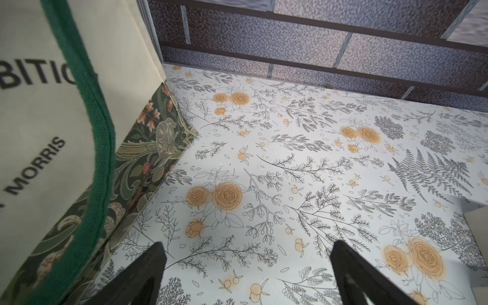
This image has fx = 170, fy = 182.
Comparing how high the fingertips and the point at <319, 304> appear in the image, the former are higher.
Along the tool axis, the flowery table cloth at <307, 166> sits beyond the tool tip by 185 mm.
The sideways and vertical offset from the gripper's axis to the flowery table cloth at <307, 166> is 107 mm right and 65 mm down.
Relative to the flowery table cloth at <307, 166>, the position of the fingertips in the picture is lower.
